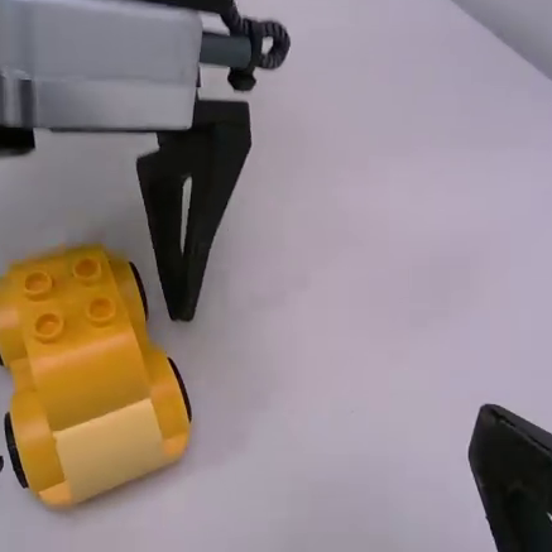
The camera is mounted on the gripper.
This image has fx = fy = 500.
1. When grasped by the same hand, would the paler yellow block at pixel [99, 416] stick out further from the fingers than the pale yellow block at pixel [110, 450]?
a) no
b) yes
b
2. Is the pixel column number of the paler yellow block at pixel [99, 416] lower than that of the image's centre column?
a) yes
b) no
a
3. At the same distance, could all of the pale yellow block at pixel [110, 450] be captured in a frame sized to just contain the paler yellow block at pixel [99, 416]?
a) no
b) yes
b
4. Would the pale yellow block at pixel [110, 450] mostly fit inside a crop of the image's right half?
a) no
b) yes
a
